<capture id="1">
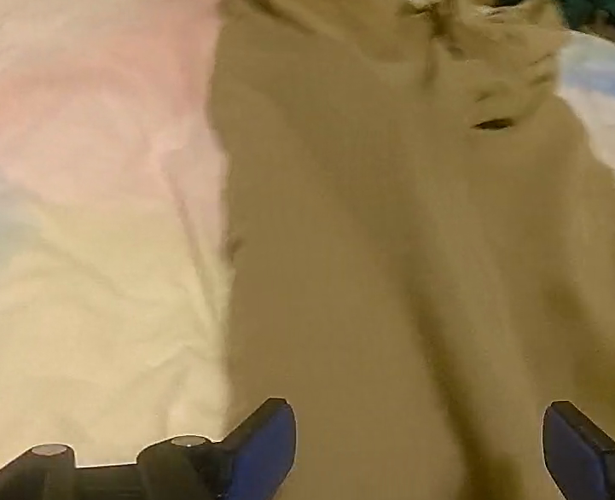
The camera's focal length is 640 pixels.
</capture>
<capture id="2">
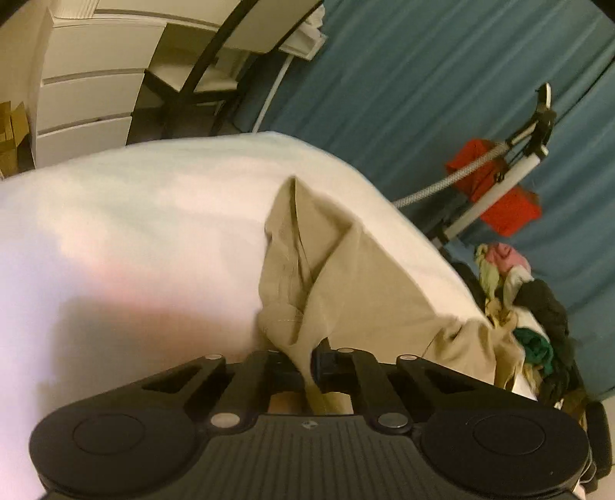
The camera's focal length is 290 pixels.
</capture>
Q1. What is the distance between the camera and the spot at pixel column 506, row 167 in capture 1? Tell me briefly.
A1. Approximately 36.4 centimetres.

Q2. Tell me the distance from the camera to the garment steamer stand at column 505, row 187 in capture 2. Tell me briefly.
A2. Maybe 66.1 centimetres.

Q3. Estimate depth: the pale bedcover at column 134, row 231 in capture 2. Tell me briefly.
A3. 15.4 centimetres or so.

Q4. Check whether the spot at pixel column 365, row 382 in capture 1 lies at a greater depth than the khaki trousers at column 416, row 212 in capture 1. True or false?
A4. false

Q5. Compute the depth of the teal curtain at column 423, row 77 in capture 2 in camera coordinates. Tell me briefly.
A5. Close to 103.7 centimetres.

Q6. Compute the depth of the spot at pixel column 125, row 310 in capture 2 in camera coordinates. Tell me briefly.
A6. Estimated at 12.8 centimetres.

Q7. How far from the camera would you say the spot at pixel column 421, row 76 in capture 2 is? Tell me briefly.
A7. It's roughly 103.8 centimetres from the lens.

